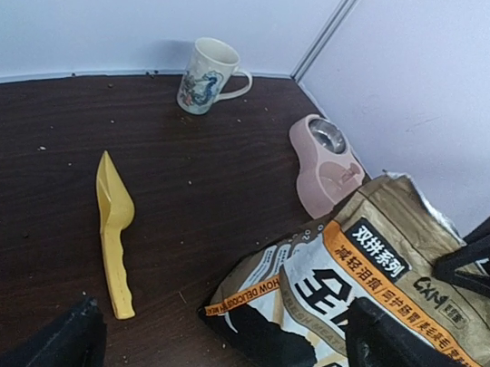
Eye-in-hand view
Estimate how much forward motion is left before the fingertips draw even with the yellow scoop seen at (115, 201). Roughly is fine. Approx. 25 cm
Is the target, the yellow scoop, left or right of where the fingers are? Left
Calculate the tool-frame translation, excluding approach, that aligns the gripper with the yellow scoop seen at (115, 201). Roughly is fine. Left: 14 cm, down: 11 cm
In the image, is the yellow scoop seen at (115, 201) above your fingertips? Yes
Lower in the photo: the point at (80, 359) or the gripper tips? The point at (80, 359)
